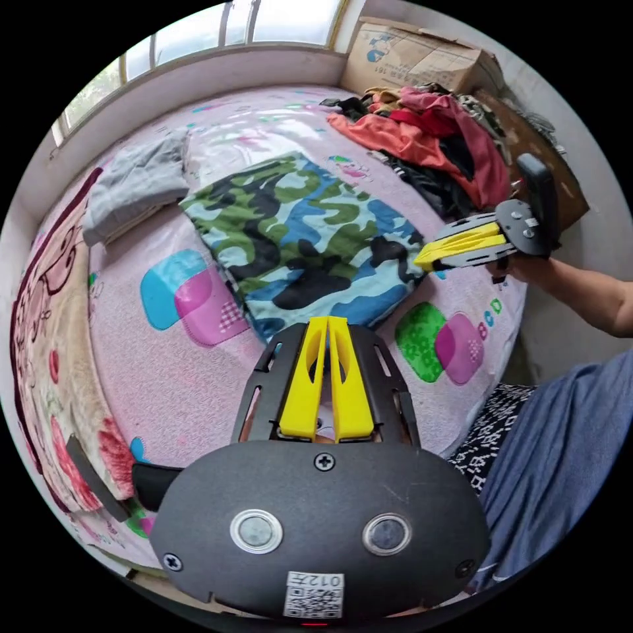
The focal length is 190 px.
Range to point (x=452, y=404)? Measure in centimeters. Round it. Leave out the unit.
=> 28
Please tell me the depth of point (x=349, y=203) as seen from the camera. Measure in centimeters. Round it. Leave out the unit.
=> 30
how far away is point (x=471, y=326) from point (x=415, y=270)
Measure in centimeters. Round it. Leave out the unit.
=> 22
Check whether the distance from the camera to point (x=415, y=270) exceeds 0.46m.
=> no
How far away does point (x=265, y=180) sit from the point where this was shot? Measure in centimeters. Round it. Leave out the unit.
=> 29
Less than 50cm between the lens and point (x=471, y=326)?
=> yes
